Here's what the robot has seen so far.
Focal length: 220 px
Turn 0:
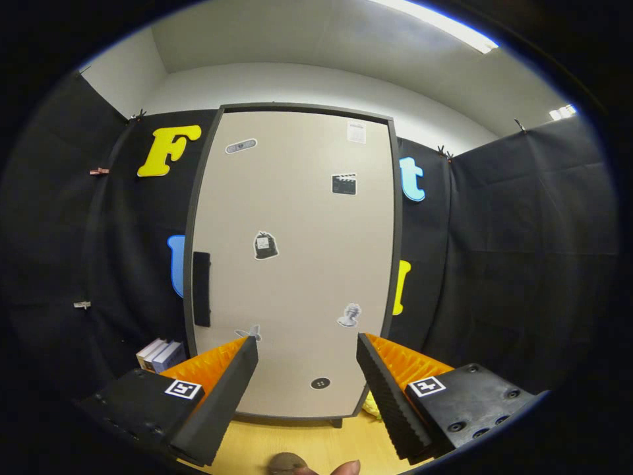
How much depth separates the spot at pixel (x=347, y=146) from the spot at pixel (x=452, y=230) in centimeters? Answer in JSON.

{"value_cm": 74.5}

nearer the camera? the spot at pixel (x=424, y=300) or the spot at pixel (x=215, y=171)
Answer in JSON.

{"value": "spot at pixel (x=215, y=171)"}

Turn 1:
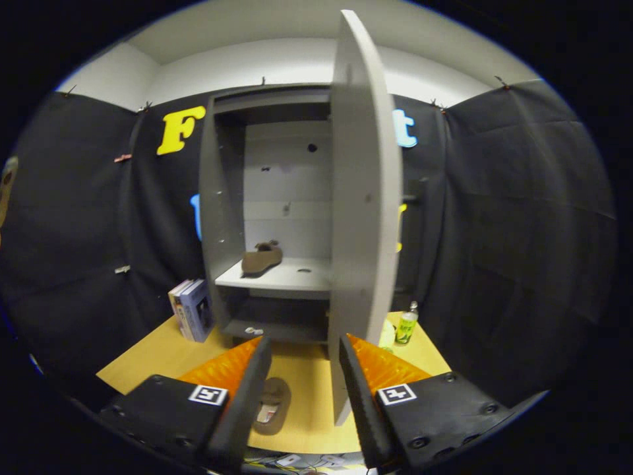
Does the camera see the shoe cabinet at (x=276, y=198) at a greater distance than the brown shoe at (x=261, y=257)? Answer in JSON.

{"value": true}

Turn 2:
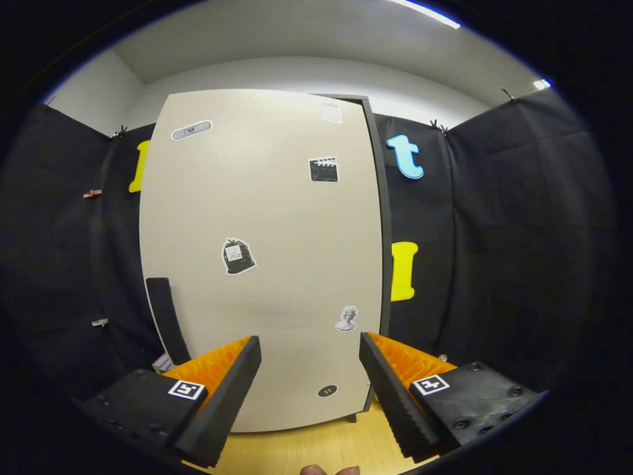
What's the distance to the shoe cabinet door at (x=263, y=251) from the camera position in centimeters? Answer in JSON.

{"value_cm": 27.4}

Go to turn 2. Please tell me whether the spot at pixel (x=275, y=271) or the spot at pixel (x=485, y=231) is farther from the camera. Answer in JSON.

{"value": "spot at pixel (x=485, y=231)"}

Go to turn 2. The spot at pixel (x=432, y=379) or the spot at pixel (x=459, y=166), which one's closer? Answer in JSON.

{"value": "spot at pixel (x=432, y=379)"}

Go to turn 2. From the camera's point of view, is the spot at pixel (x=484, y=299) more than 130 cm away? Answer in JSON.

{"value": false}

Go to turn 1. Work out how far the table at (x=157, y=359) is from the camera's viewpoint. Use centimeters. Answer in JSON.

{"value_cm": 49.4}

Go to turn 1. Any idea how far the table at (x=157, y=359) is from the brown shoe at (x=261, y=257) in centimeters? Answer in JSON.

{"value_cm": 60.6}

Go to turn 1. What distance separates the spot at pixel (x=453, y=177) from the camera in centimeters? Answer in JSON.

{"value_cm": 110.3}

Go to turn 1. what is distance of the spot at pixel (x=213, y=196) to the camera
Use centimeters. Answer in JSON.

{"value_cm": 54.6}

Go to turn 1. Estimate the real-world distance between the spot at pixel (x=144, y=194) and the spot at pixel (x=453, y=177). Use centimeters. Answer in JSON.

{"value_cm": 176.9}

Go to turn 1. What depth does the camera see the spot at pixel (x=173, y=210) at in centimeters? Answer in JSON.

{"value_cm": 92.0}

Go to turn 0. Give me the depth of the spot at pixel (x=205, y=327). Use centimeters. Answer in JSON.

{"value_cm": 32.5}

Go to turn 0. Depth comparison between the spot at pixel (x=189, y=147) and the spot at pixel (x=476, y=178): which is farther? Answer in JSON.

{"value": "spot at pixel (x=476, y=178)"}

